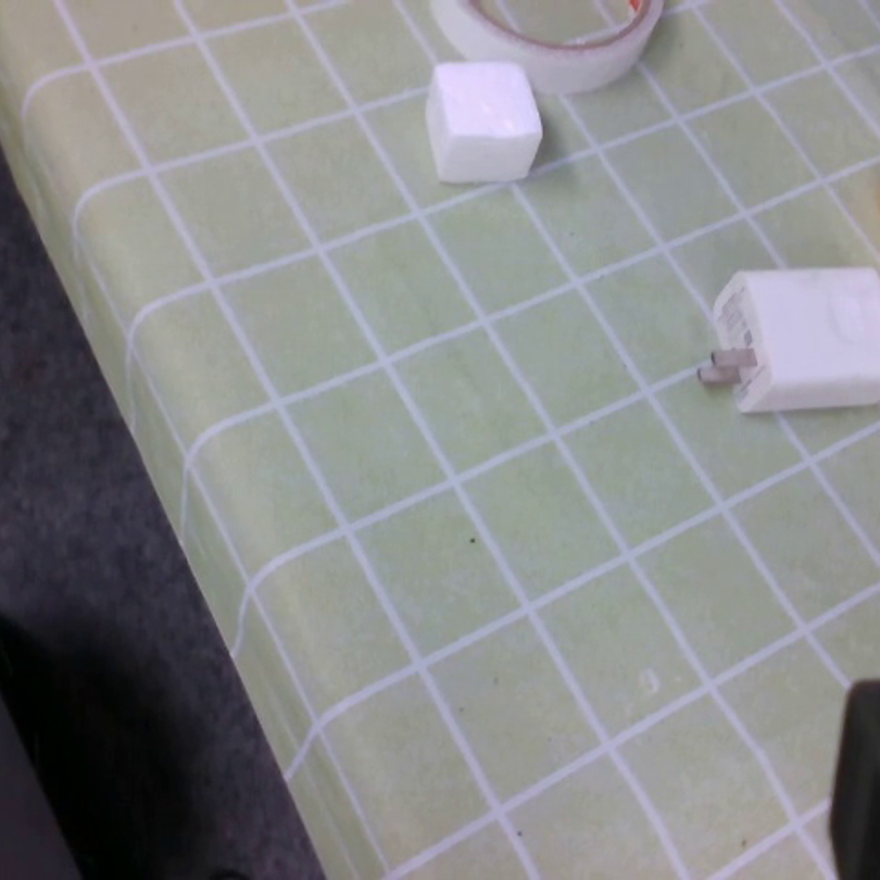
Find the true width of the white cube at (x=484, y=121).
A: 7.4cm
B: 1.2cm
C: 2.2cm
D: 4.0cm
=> D
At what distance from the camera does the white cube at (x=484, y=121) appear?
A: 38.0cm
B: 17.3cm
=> A
